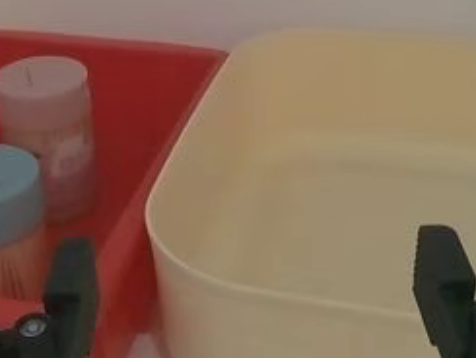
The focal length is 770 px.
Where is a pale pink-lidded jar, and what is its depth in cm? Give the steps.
Position in the image: (39, 90)
Opposite edges: (36, 56), (61, 220)
Span in the image = √((61 − 36)² + (220 − 56)²) = 166 px
Actual span ≈ 8.8 cm
Distance = focal length × actual span ÷ span in the image = 770 × 8.8 ÷ 166 = 40.8 cm
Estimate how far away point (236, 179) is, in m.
0.440
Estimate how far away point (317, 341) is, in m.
0.263
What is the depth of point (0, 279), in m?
0.316
